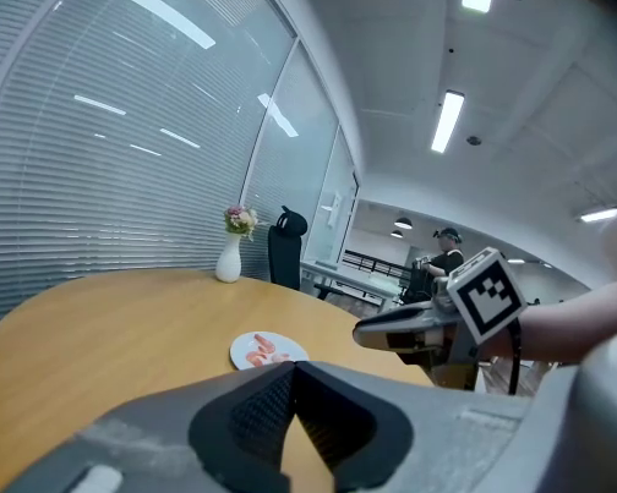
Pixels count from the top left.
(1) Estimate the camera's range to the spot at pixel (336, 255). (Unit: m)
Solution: ~3.37 meters
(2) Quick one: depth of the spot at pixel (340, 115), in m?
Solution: ~1.89 meters
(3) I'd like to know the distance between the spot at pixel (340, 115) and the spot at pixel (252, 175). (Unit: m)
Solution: ~1.55 meters
